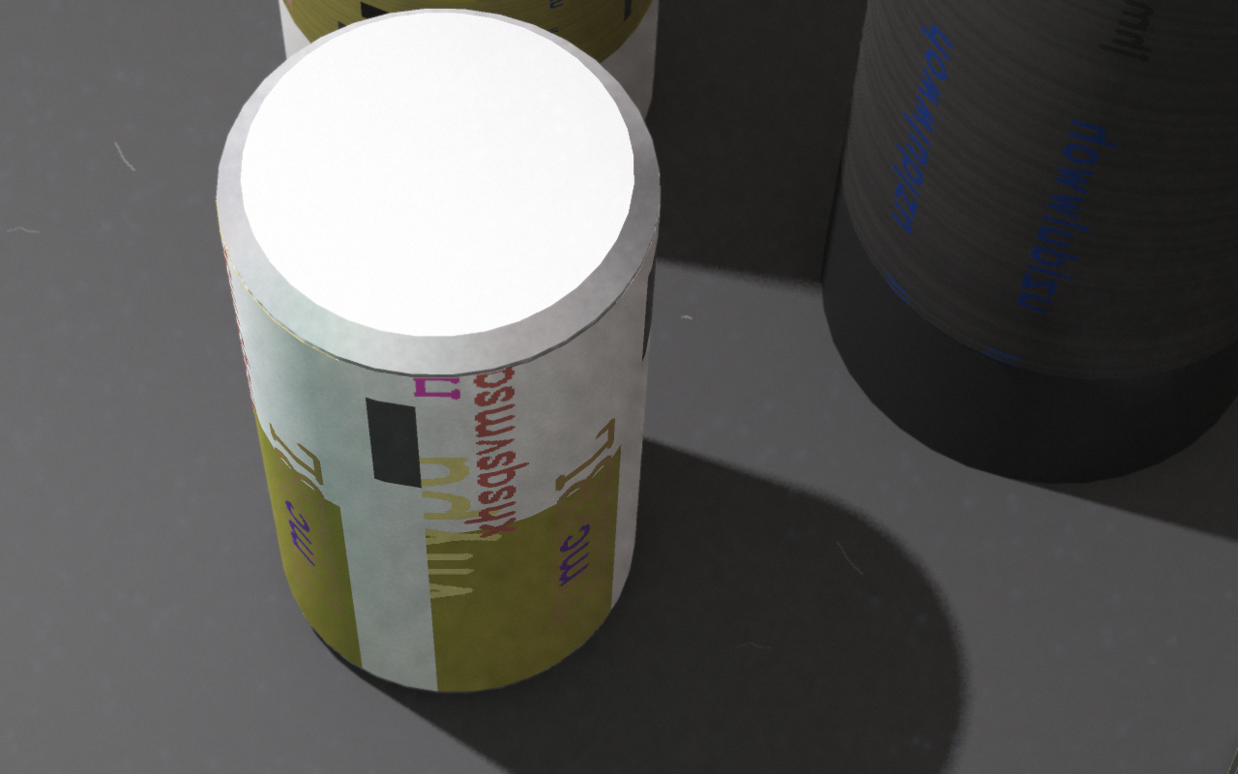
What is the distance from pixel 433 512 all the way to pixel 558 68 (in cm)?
7.2

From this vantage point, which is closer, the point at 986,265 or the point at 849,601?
the point at 986,265

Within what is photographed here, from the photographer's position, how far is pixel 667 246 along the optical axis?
0.524m

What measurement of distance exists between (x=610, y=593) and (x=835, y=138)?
0.397 ft

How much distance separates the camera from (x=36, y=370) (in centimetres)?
50.5

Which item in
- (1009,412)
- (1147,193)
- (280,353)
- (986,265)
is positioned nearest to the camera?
(280,353)

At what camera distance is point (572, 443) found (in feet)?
1.323

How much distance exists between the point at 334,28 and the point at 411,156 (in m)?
0.107

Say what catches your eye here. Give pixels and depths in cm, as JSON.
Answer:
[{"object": "can", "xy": [446, 338], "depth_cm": 37.0}]

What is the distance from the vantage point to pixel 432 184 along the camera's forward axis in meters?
0.383

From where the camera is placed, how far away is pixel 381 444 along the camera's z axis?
0.391 meters

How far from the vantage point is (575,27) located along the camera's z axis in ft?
1.578

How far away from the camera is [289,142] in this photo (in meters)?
0.386

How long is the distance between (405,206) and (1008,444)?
15.5 centimetres

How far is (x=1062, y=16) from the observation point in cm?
38.5

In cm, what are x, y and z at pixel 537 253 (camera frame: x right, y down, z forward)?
(-1.2, -1.9, 37.7)

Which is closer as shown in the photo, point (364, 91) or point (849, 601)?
point (364, 91)

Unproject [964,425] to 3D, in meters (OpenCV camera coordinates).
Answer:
(0.065, 0.007, 0.489)
